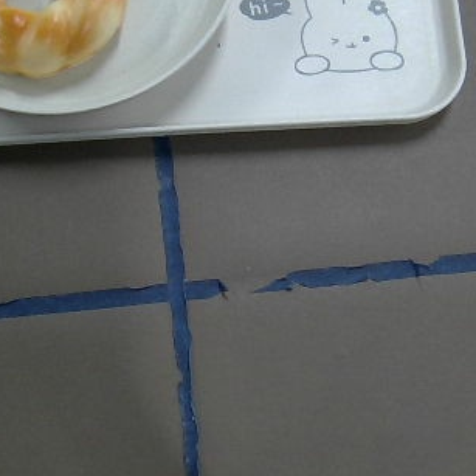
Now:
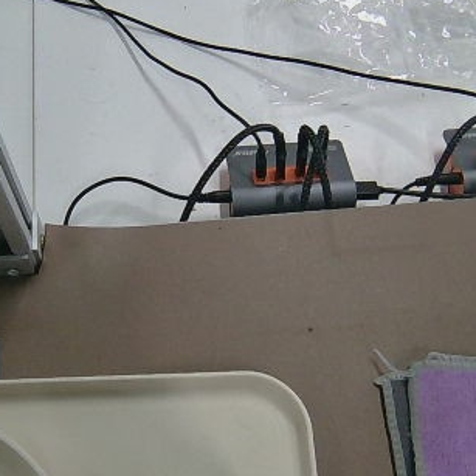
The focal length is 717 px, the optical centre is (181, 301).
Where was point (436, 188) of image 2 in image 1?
out of view
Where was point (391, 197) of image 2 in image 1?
out of view
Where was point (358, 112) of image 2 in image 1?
out of view
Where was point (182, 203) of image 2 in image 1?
out of view
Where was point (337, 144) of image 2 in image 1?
out of view
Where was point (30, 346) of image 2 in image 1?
out of view
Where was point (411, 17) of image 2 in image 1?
out of view
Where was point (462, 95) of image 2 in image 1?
out of view
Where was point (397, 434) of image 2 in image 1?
out of view
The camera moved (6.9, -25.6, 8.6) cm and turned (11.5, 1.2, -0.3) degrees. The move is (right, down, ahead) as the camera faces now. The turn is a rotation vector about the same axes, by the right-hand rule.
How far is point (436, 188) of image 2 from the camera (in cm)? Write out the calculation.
Same point in image 1: out of view, so can't triangulate
Depth ≈ 57.2 cm
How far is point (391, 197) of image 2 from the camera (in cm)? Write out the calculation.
Same point in image 1: out of view, so can't triangulate
Depth ≈ 55.9 cm
